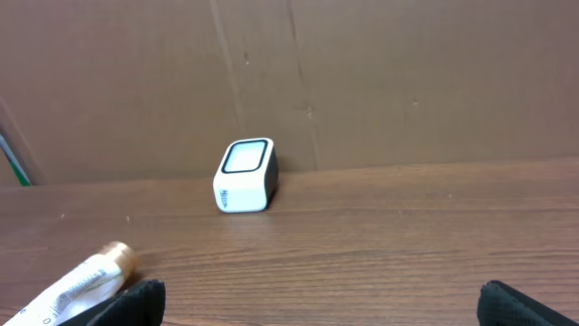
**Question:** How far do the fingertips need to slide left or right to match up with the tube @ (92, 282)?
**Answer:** Something like 0.256 meters to the left.

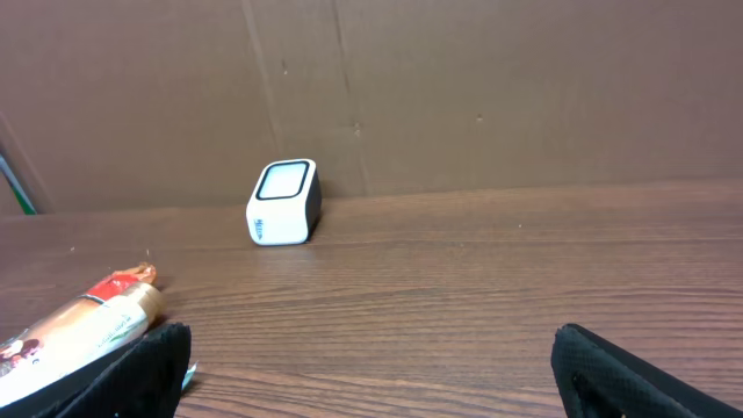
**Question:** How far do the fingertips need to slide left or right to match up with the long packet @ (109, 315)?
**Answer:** Something like 0.258 meters to the left.

